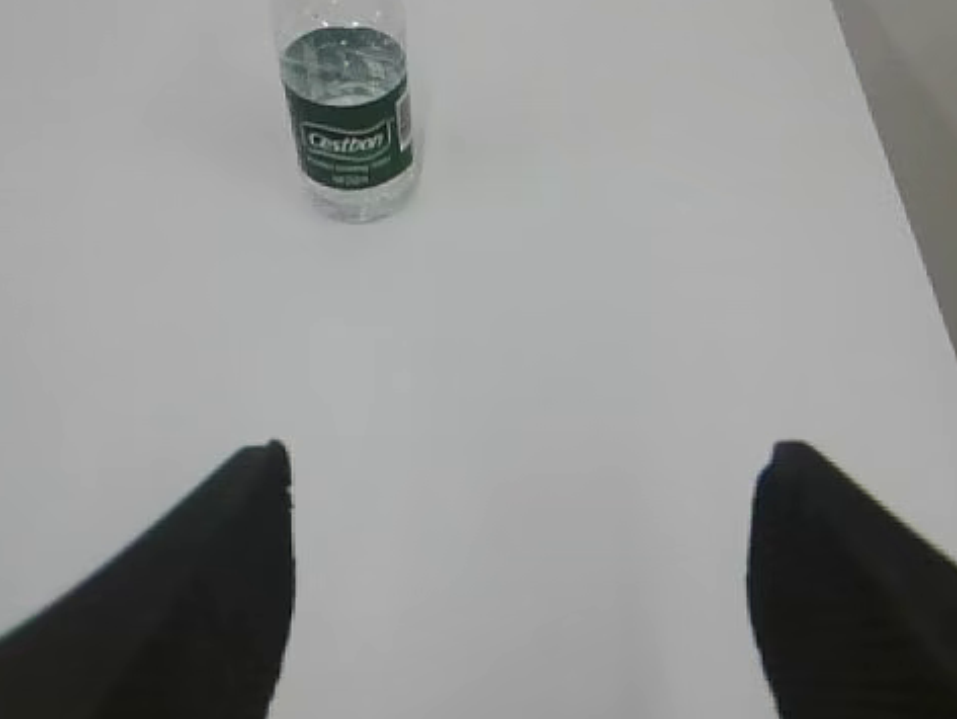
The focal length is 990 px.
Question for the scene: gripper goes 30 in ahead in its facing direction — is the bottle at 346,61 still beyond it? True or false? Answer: False.
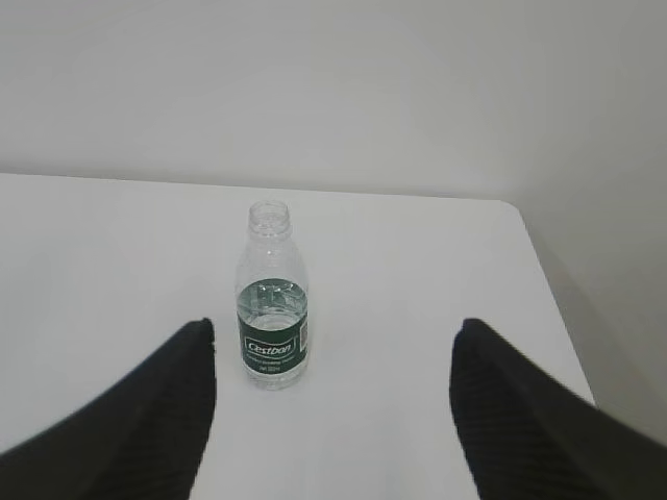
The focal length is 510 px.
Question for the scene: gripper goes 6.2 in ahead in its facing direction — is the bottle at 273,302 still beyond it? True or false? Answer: True.
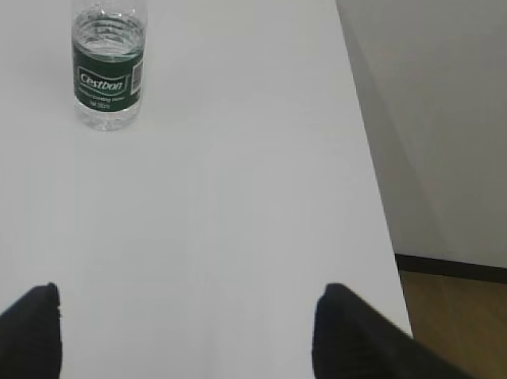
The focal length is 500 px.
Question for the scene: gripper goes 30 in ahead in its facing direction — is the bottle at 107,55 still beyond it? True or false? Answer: False.
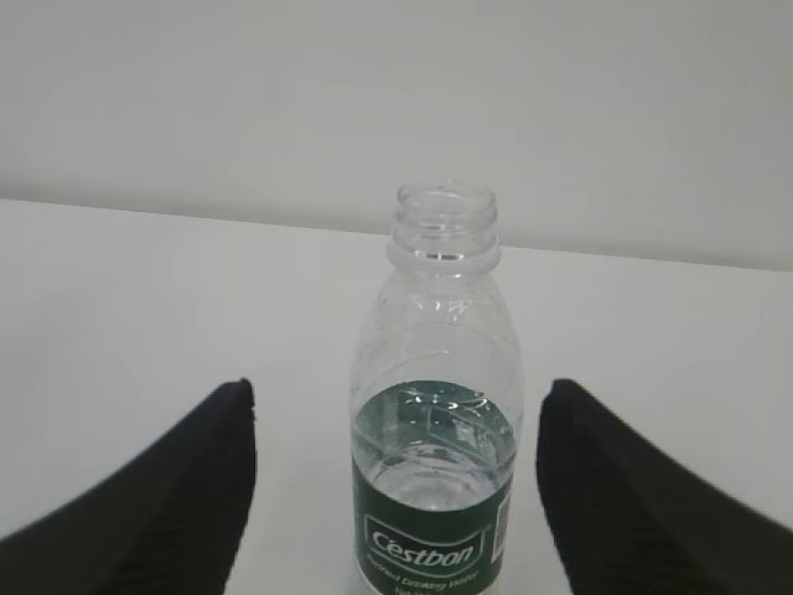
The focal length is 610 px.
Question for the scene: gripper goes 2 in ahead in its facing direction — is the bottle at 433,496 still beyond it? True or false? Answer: False.
